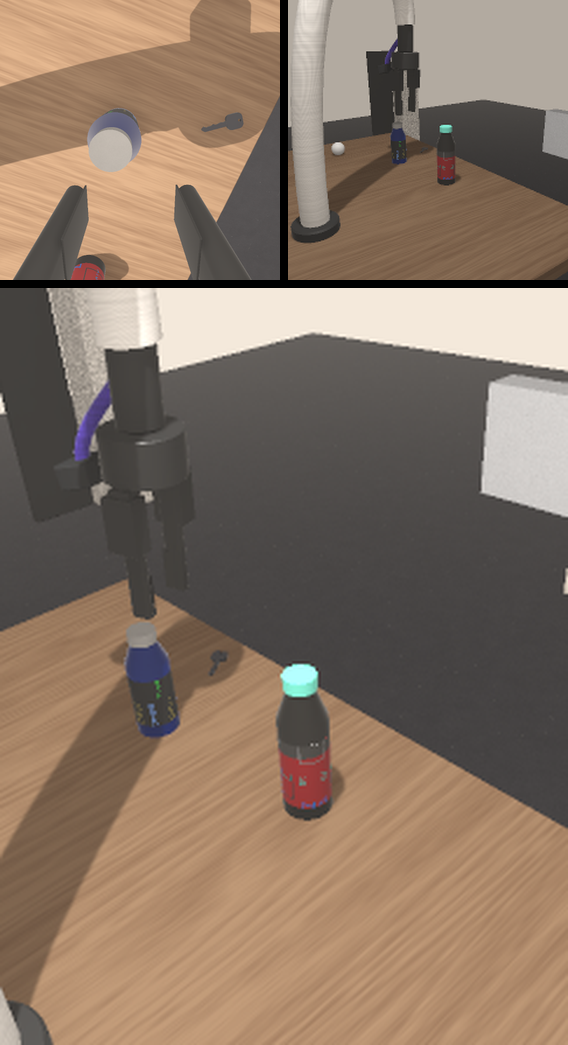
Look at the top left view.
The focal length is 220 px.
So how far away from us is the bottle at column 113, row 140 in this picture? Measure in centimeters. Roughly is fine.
approx. 15 cm
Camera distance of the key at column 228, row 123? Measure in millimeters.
approx. 269 mm
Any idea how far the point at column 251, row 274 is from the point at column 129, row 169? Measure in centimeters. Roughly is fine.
approx. 143 cm
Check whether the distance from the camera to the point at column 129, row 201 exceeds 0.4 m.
no
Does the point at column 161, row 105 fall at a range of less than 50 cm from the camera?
yes
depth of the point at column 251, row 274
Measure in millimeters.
approx. 1298 mm
